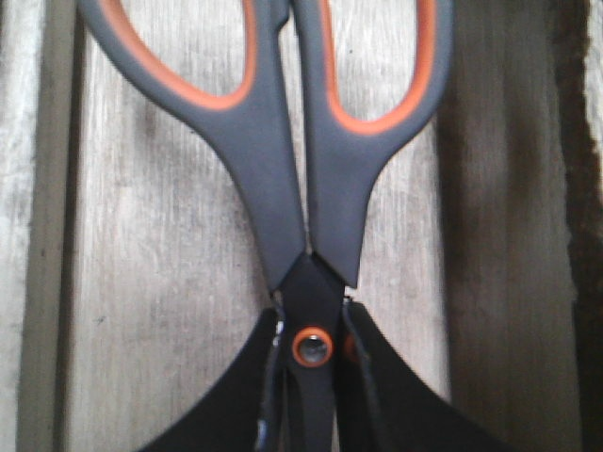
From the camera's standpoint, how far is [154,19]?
16.1cm

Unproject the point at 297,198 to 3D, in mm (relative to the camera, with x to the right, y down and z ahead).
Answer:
(-2, -4, 113)

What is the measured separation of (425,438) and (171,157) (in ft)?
0.400

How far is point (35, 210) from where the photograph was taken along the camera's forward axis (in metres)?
0.122

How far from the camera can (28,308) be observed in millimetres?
119

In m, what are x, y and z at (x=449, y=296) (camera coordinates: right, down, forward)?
(0.056, 0.031, 0.179)

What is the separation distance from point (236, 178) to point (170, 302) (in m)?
0.062

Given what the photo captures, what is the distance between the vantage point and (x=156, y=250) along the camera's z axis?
0.496 ft

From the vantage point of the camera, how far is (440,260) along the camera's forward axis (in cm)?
17.9

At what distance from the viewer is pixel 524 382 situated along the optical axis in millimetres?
181

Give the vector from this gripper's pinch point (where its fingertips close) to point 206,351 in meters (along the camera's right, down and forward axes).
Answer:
(-0.033, 0.013, 0.034)

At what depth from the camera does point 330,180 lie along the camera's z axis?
0.114 metres

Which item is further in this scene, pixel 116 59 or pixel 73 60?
pixel 73 60

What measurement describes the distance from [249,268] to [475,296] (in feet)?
0.296

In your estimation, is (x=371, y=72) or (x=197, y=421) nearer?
(x=197, y=421)

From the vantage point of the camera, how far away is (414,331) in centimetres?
17.2

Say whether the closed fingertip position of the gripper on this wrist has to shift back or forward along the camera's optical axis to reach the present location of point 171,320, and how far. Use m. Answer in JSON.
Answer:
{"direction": "forward", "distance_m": 0.033}

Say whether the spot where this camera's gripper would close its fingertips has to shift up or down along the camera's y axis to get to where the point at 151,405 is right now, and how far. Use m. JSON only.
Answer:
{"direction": "down", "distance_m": 0.028}

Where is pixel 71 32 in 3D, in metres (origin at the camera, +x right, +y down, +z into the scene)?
(-0.074, -0.058, 0.146)

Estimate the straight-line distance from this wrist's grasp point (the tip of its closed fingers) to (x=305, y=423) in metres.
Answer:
0.024

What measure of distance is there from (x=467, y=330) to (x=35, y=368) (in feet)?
0.478

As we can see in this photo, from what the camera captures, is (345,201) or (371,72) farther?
(371,72)

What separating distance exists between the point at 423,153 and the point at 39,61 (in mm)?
133

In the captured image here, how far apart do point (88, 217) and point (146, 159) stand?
0.085 ft

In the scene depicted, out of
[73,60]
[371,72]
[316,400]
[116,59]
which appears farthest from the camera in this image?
[371,72]

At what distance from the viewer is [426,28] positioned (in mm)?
115

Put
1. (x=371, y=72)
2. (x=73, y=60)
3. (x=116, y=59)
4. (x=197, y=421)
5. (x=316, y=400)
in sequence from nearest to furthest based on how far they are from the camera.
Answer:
(x=197, y=421) → (x=116, y=59) → (x=316, y=400) → (x=73, y=60) → (x=371, y=72)
